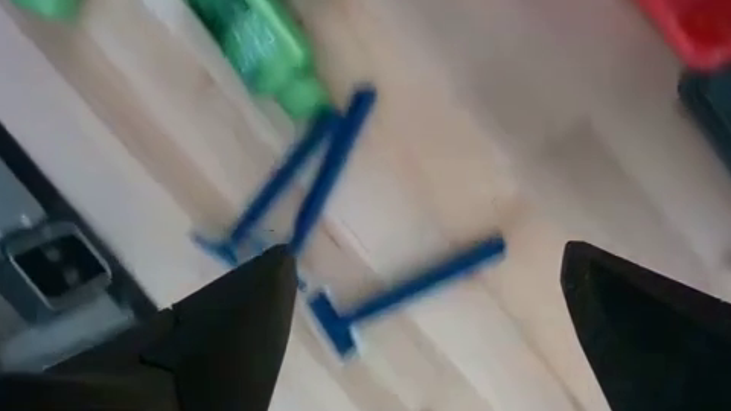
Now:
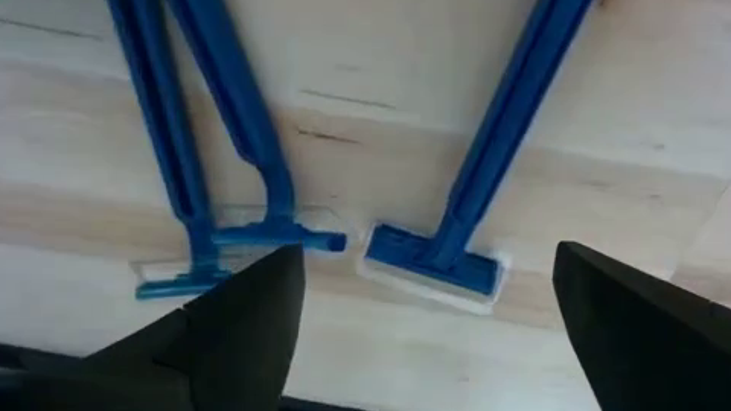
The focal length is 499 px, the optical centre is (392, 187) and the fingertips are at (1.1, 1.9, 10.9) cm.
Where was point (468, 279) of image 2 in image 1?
[339, 344]
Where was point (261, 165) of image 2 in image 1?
[298, 232]
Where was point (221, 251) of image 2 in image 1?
[242, 244]
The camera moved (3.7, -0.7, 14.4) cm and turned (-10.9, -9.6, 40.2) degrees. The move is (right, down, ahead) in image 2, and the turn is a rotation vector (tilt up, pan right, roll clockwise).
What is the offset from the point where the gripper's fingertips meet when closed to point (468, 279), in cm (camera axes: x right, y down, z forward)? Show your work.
In image 1: (339, 344)
Lens distortion: small
Corrected for the turn = (339, 344) rotated by (10.9, 9.6, -40.2) degrees = (496, 222)
Shift in y = 222 - 279 = -57 px
Pixels from centre = 222 - 187 = 35 px
Depth = (focal length * move down - pixels from centre * move ahead) / shift = (499 * (-0.7) - 35 * 14.4) / (-57) = (-349.3 - 504) / (-57) = -853.3 / (-57) = 15.0 cm
Right of the camera = (x - centre x) * depth / focal length = (468 - 392) * 15.0 / 499 = 2.3 cm
Down from the camera = (y - centre y) * depth / focal length = (279 - 187) * 15.0 / 499 = 2.8 cm
Offset = (right, down, depth) - fingertips = (2.3, 2.8, 15.0) - (1.1, 1.9, 10.9) = (1.2, 0.9, 4.1) cm
If I closed now, would that point be between the fingertips? no
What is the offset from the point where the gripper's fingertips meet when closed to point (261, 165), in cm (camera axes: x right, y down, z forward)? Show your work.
In image 1: (298, 232)
Lens distortion: small
Corrected for the turn = (298, 232) rotated by (10.9, 9.6, -40.2) degrees = (395, 165)
Shift in x = 395 - 261 = 134 px
Pixels from centre = 395 - 392 = 3 px
Depth = (focal length * move right - pixels from centre * move ahead) / shift = (499 * 3.7 - 3 * 14.4) / 134 = (1846.3 - 43.2) / 134 = 1803.1 / 134 = 13.5 cm
Right of the camera = (x - centre x) * depth / focal length = (261 - 392) * 13.5 / 499 = -3.5 cm
Down from the camera = (y - centre y) * depth / focal length = (165 - 187) * 13.5 / 499 = -0.6 cm
Offset = (right, down, depth) - fingertips = (-3.5, -0.6, 13.5) - (1.1, 1.9, 10.9) = (-4.6, -2.5, 2.6) cm
If I closed now, would that point be between the fingertips? no
